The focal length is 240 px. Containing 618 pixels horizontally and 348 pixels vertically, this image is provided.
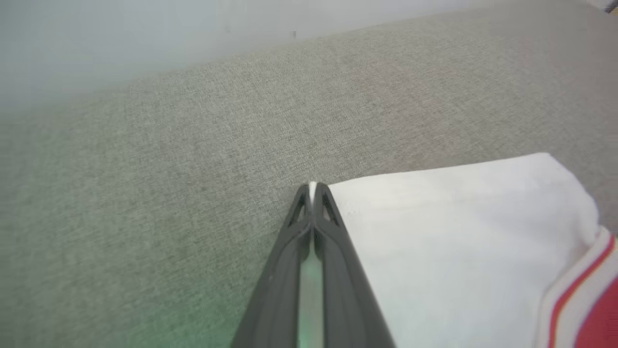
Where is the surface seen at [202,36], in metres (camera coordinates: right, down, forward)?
(-0.125, -0.172, 0.265)

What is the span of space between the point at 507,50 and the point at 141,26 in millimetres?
351

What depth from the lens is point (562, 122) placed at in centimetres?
15.6

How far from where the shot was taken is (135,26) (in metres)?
0.220

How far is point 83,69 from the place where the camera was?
222 mm

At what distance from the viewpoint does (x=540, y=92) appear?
172mm

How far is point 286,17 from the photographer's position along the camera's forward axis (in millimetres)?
304

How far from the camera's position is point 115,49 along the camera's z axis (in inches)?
8.87

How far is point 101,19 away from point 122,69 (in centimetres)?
5.3

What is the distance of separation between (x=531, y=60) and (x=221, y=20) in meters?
0.319

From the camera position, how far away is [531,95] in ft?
0.547

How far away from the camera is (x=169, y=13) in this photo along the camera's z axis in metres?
0.229

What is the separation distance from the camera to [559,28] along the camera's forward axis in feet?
0.859

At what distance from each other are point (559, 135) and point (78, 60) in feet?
1.350

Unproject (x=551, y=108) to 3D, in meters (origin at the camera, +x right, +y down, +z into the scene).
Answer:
(0.180, -0.056, 0.162)

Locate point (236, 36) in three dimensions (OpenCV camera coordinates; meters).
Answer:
(-0.091, -0.185, 0.288)
